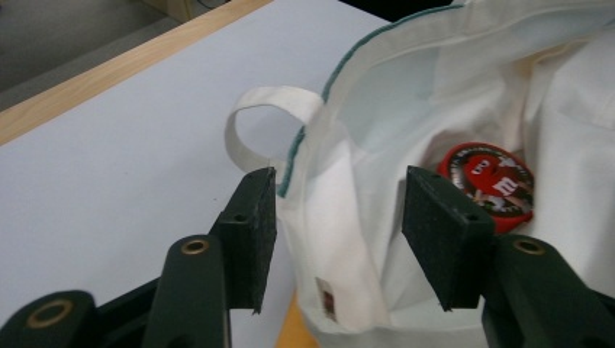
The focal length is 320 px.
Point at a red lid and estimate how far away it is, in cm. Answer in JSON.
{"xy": [489, 174], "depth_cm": 20.7}
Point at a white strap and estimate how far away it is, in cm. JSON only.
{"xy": [299, 102], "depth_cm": 18.1}
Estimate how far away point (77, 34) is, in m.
1.42
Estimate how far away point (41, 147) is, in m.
0.30
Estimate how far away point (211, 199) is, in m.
0.27
